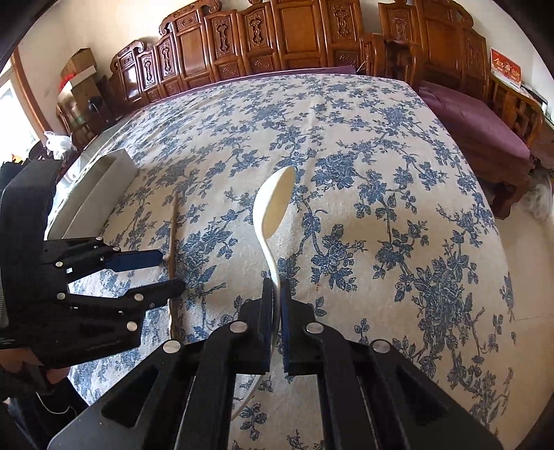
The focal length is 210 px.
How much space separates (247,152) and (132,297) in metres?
0.228

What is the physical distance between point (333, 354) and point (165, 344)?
62 millimetres

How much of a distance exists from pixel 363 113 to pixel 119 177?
42.7 centimetres

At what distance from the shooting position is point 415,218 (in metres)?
0.172

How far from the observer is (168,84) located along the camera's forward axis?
3.741 feet

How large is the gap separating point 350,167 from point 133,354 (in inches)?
11.75

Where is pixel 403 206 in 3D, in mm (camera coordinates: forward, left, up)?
(182, -126, 27)

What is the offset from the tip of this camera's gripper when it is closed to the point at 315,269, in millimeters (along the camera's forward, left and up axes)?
(35, -31, 9)

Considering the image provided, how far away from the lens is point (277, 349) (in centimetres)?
13.4

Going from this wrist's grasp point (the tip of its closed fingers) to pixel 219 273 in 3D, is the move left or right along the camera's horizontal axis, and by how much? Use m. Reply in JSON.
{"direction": "left", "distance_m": 0.049}

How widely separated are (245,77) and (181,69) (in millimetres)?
543

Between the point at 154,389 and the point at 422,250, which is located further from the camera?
the point at 422,250

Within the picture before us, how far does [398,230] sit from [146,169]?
39.1 centimetres

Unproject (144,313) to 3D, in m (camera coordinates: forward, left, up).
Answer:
(0.120, 0.091, -0.055)

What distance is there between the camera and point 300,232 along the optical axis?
0.186 m

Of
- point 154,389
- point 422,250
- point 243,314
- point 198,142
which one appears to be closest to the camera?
point 154,389

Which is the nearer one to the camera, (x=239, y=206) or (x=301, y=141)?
(x=239, y=206)

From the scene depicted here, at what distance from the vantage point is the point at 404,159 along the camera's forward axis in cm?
21.9

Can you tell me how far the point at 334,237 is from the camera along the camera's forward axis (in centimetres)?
17.7

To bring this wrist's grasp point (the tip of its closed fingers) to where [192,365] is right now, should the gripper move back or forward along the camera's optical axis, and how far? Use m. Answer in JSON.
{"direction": "back", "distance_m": 0.064}

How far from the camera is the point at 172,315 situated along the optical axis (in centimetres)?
16.1

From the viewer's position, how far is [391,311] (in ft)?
0.435

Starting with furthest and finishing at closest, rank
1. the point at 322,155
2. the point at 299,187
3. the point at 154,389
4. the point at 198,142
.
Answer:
the point at 198,142 > the point at 322,155 > the point at 299,187 > the point at 154,389

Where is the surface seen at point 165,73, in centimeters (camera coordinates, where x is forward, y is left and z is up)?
(107.3, 81.1, 118.0)

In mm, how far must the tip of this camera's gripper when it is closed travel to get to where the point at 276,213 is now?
58

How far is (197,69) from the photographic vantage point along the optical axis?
103.4 cm

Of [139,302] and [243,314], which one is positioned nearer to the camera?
[243,314]
